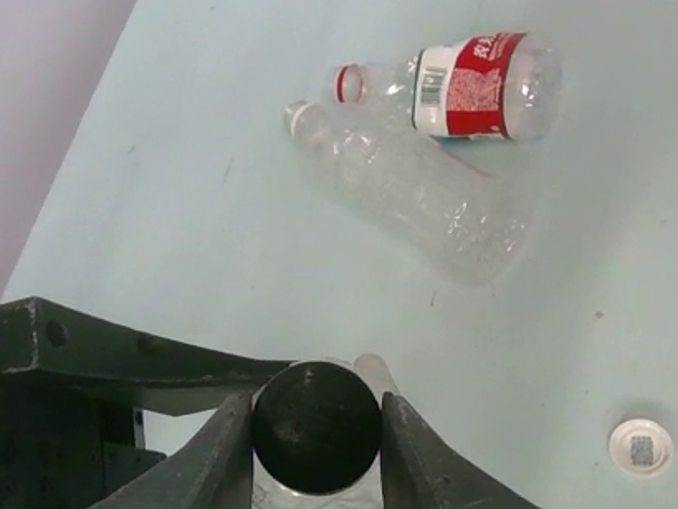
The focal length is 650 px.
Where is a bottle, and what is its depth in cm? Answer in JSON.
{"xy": [487, 86], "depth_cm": 40.8}
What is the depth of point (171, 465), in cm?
10.1
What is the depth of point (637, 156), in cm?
39.4
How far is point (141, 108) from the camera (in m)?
0.661
